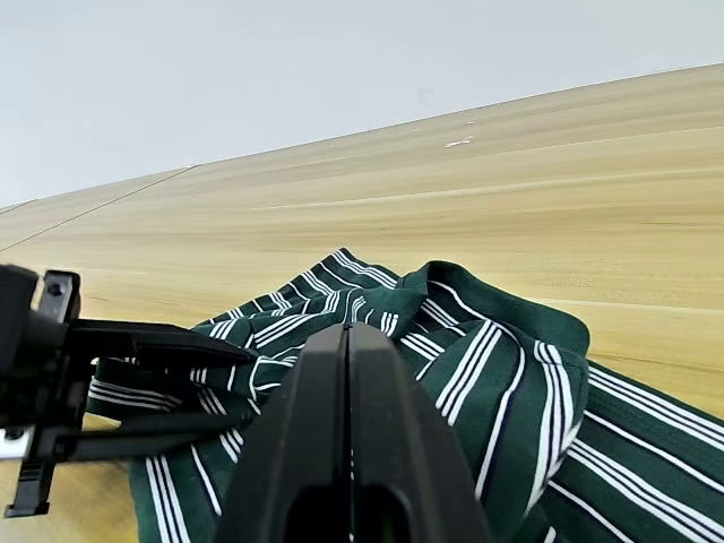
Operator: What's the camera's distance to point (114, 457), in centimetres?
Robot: approx. 16.1 centimeters
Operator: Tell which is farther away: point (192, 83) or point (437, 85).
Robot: point (192, 83)
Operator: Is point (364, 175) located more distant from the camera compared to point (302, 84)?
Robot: no
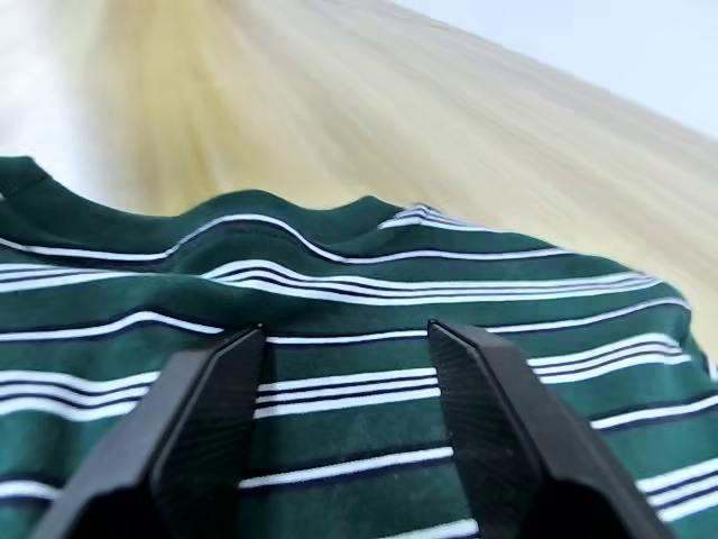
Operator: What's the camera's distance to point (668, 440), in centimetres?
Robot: approx. 10.2 centimeters
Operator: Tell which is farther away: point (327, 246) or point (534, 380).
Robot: point (327, 246)
